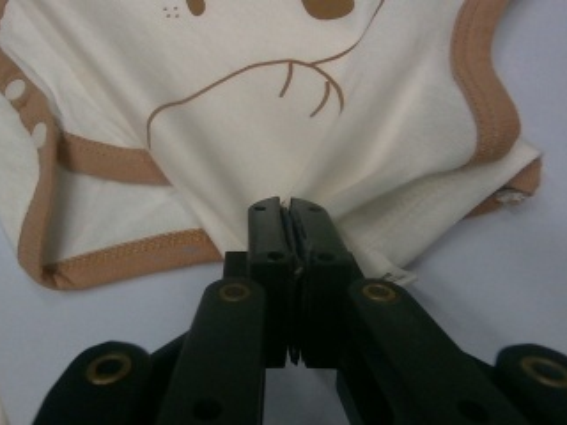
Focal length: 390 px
Tell me the distance from the camera to point (23, 172). (in millimetres)
Roughly 125 mm.
From the camera's point of view, which is nearer: the bodysuit near (243, 151) or point (293, 296)? Don't guess: give "unknown" if it isn't shown.
Point (293, 296).
